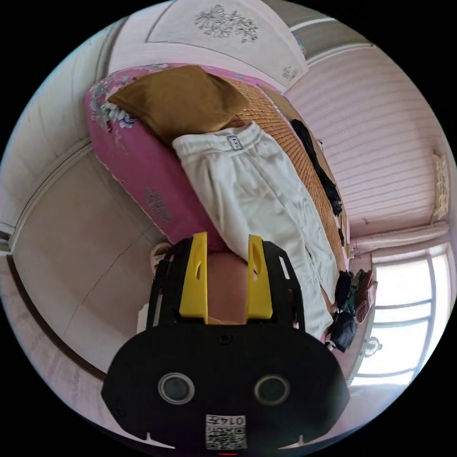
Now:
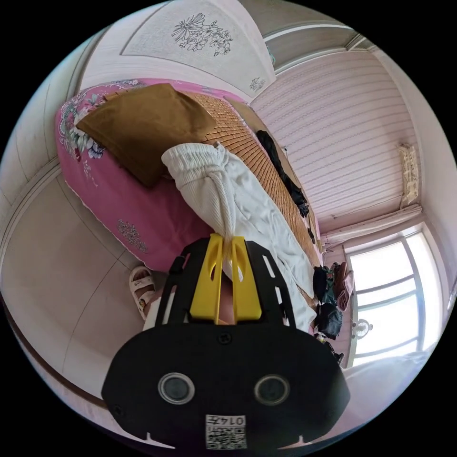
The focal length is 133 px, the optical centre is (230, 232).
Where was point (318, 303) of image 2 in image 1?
[336, 311]
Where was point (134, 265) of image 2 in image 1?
[158, 241]
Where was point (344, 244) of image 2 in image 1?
[373, 253]
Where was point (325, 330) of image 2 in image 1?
[337, 340]
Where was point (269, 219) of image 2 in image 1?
[301, 206]
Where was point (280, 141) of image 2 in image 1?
[316, 133]
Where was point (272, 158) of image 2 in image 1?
[307, 148]
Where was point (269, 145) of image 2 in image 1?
[304, 135]
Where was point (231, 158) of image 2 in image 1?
[264, 138]
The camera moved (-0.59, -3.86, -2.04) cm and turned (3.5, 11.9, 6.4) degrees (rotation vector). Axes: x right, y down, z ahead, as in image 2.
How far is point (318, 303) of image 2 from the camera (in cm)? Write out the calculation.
Same point in image 1: (336, 311)
Lens distortion: too large to triangulate
Estimated depth ≈ 109.7 cm
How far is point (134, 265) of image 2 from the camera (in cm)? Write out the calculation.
Same point in image 1: (158, 241)
Lens distortion: too large to triangulate
Estimated depth ≈ 60.9 cm
